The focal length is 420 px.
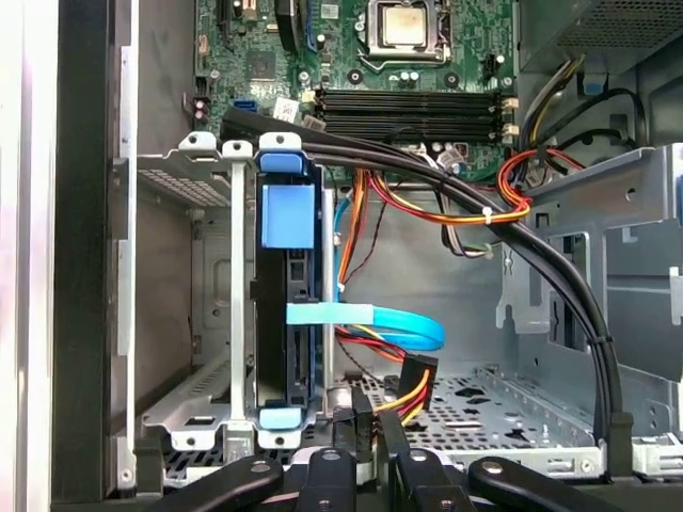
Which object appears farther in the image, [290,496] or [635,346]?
[635,346]

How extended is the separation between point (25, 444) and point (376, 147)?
22.0 cm

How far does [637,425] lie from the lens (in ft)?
0.66

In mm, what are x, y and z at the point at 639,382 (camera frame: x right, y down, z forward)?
(142, 58, 198)

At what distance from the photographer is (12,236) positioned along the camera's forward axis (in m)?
0.32

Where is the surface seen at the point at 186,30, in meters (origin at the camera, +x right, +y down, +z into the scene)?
(-0.110, -0.163, 0.295)

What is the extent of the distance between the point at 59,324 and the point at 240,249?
71mm

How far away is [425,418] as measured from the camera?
0.23 m

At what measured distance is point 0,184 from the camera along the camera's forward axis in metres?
0.32

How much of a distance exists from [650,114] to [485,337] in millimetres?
219

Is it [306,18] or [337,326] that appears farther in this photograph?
[306,18]

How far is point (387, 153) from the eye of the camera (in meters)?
0.26

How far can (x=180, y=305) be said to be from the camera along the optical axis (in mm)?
291

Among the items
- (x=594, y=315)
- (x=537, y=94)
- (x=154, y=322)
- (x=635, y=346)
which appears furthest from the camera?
(x=537, y=94)

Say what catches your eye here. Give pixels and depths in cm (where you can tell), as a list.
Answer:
- black power connector (416, 374): 18.8 cm
- flat blue data cable (375, 317)
- disk (285, 352): 17.9 cm

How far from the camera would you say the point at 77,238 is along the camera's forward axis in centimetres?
15.4

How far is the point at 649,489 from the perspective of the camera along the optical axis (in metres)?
0.16

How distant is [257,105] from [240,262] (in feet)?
0.60
